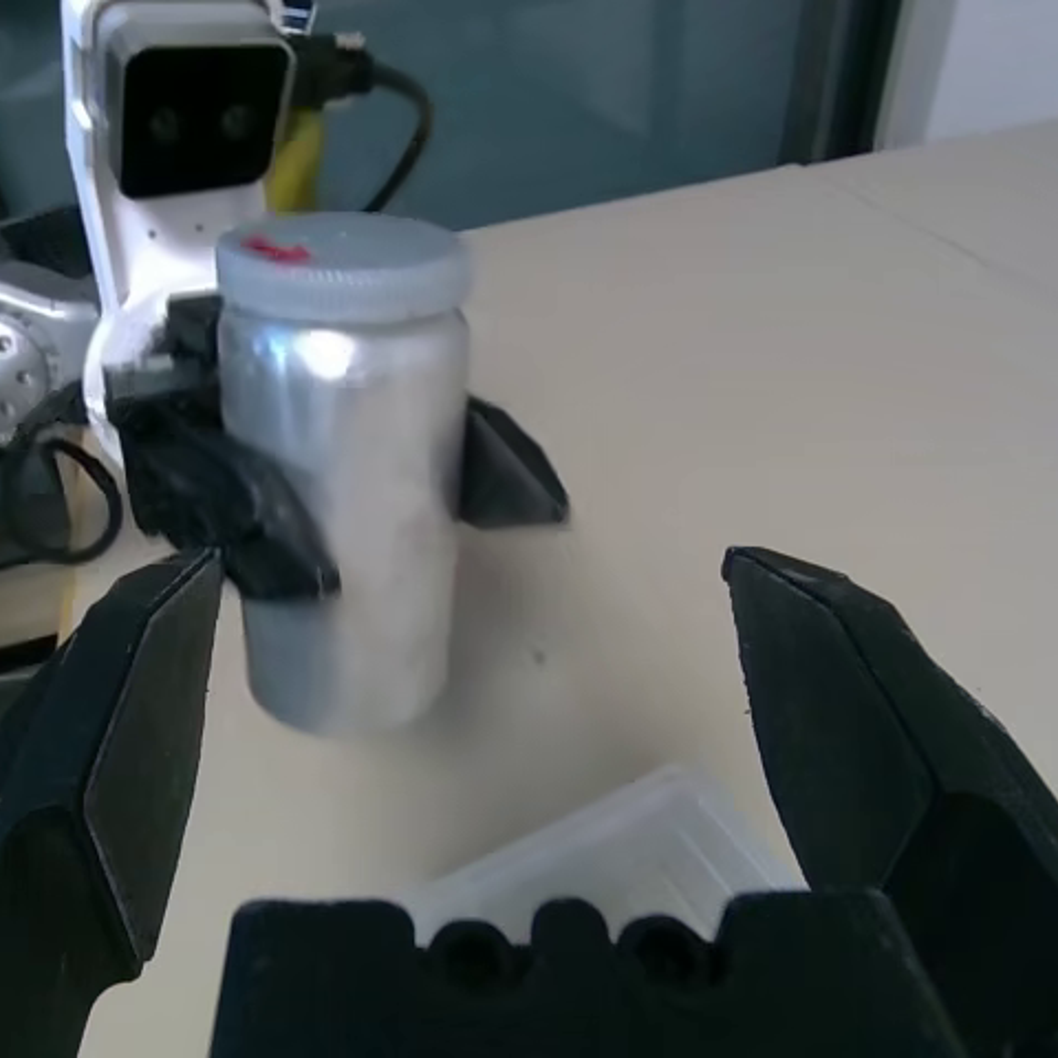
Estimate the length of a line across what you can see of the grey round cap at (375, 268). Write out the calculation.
Physical size ≈ 5.1 cm
Endpoints: (219, 268), (470, 268)
Size in pixels = 470 - 219 = 251 px
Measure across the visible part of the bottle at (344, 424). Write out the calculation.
Physical size ≈ 12.4 cm
Endpoints: (344, 214), (344, 732)
Size in pixels = 732 - 214 = 518 px
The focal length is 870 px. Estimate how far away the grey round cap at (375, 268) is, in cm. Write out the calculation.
Depth = focal length · physical size / size in pixels = 870 · 5.1 / 251 = 17.7 cm
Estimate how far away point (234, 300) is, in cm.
17.9
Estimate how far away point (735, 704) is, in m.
0.308
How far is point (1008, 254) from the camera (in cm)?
54.9
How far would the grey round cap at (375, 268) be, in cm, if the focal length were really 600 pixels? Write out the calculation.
Depth = focal length · physical size / size in pixels = 600 · 5.1 / 251 = 12.2 cm
